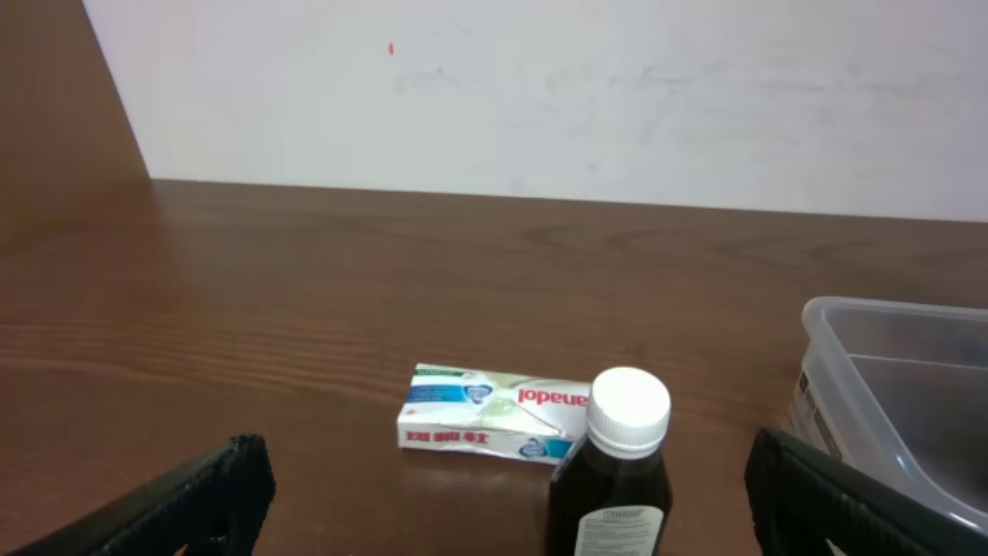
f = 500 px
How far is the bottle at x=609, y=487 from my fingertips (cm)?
11.6
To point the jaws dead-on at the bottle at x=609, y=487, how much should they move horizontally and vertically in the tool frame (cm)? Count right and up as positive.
[4.3, -8.4]
